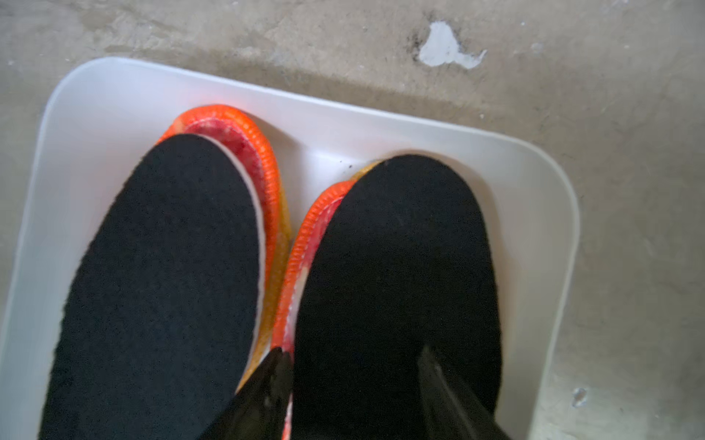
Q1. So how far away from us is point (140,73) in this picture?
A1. 8.8 cm.

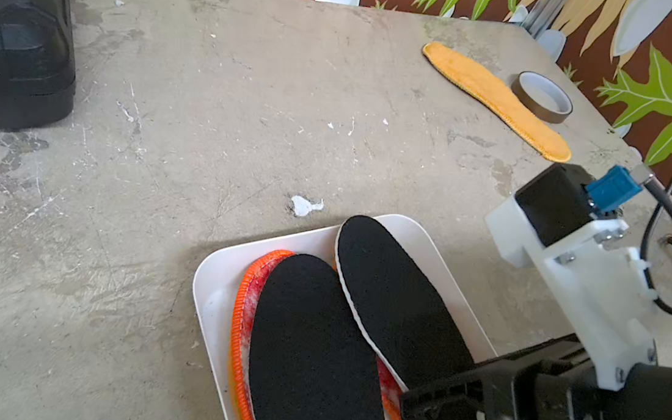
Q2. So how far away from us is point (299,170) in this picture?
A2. 38.0 cm.

